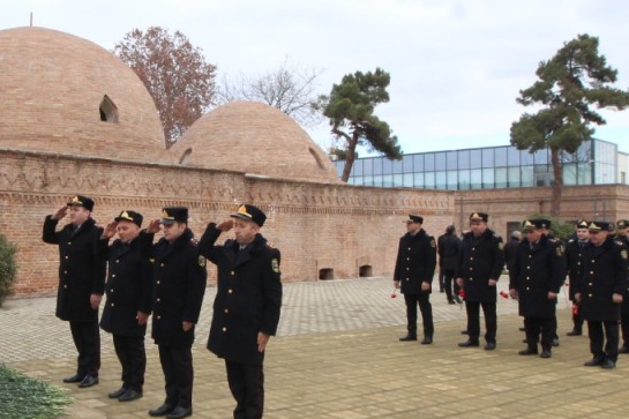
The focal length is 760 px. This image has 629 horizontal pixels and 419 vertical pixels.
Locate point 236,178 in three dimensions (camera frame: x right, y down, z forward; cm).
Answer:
(-243, -95, 2316)

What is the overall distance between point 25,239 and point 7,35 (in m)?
9.08

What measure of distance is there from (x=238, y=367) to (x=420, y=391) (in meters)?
2.67

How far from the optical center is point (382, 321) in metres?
13.6

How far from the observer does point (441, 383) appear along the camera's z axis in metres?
7.92

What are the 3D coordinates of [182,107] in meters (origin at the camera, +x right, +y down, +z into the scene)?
(-6.40, -4.92, 36.41)

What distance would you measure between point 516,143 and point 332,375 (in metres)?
32.6

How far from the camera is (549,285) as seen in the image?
9.87 m

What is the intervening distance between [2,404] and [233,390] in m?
1.59

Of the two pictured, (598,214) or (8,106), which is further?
(598,214)

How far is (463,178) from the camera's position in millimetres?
49343

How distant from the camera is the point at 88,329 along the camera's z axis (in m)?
6.91

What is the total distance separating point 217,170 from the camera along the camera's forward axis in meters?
22.5

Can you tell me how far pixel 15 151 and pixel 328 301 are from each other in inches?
312

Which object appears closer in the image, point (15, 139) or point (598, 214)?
point (15, 139)

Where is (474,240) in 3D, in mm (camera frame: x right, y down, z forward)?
(2034, 412, 10680)

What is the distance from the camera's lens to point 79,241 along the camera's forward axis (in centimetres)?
671

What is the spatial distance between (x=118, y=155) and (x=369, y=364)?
14.3m

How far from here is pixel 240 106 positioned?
28887 mm

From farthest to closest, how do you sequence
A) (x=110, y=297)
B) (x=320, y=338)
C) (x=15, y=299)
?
(x=15, y=299)
(x=320, y=338)
(x=110, y=297)

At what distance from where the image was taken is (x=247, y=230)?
5.37m

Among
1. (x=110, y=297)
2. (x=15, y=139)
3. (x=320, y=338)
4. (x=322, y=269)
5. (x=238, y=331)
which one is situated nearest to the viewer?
(x=238, y=331)

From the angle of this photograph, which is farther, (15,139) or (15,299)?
(15,139)
